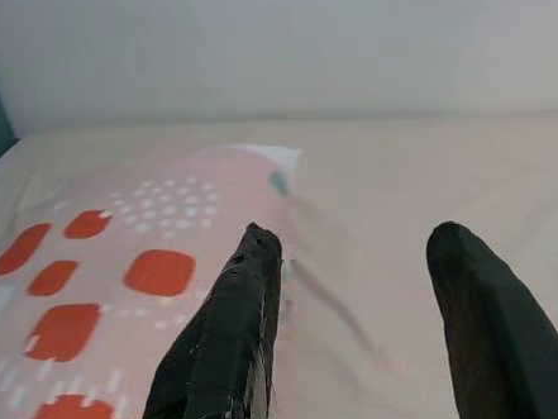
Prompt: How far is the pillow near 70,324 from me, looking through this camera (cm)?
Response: The camera is 42.6 cm from the pillow near 70,324.

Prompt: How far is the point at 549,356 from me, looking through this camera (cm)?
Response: The camera is 6.5 cm from the point at 549,356.

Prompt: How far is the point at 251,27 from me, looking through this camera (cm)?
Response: The camera is 91.4 cm from the point at 251,27.

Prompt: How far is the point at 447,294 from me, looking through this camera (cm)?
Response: The camera is 9.2 cm from the point at 447,294.

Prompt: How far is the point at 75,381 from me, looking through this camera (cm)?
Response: The camera is 38.6 cm from the point at 75,381.

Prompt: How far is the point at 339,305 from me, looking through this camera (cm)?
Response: The camera is 63.5 cm from the point at 339,305.

